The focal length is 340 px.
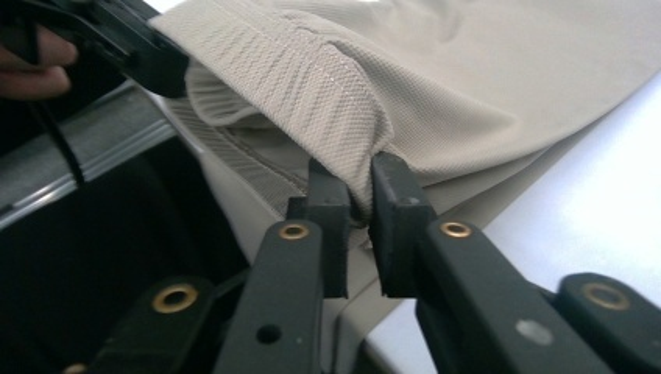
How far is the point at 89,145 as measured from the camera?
116.6cm

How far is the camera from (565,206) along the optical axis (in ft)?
0.545

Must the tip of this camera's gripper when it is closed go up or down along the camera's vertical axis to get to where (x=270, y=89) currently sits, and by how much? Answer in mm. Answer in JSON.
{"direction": "up", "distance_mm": 34}

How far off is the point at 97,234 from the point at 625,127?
1.281 ft

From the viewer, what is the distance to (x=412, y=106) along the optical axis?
5.24 inches

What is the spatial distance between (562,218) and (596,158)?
47mm

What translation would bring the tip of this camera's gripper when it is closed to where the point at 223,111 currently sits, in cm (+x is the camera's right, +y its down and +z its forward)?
(-4.9, -3.5, 1.6)

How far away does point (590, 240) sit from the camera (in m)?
0.154

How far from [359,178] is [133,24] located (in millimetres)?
117

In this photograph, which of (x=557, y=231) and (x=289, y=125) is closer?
(x=289, y=125)

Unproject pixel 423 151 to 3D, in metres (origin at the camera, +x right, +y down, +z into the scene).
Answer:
(0.039, -0.014, 0.140)

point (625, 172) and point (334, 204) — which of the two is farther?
point (625, 172)

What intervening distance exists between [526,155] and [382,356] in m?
0.125

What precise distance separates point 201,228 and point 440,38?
26.1 cm

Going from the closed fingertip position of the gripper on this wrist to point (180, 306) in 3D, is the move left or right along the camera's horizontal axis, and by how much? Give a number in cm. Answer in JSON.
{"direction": "left", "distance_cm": 3.4}

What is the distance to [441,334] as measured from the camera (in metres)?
0.065

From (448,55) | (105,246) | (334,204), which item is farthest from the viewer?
(105,246)

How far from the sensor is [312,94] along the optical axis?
3.83 inches

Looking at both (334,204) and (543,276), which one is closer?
(334,204)

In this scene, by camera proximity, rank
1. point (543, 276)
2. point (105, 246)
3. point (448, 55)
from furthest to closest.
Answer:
point (105, 246) → point (448, 55) → point (543, 276)

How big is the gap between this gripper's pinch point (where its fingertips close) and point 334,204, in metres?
0.033

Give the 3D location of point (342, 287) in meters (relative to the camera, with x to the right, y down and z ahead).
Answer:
(0.003, 0.025, 0.084)

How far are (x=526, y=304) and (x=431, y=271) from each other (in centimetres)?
2.0

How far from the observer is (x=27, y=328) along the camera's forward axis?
0.245 meters

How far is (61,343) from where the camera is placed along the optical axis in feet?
0.799

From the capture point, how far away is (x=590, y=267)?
0.148 metres

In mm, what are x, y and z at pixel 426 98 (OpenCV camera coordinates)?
(38, -35, 135)
